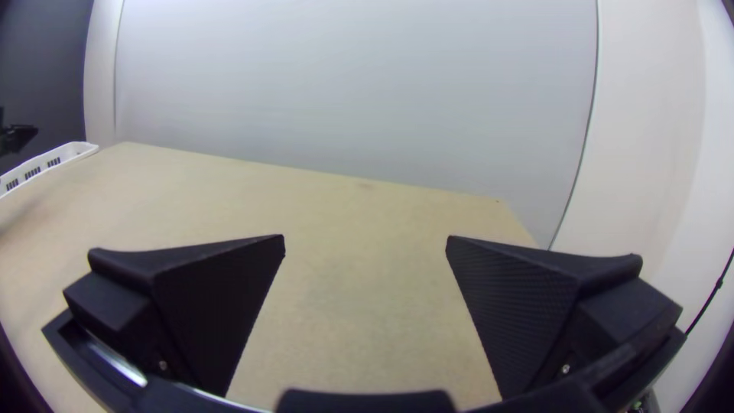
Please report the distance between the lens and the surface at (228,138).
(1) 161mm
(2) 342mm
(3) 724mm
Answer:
3
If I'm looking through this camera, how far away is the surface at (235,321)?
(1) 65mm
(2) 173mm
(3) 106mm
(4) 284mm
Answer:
1
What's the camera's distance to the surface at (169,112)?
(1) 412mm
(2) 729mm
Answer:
2
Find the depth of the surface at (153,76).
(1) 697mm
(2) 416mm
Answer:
1
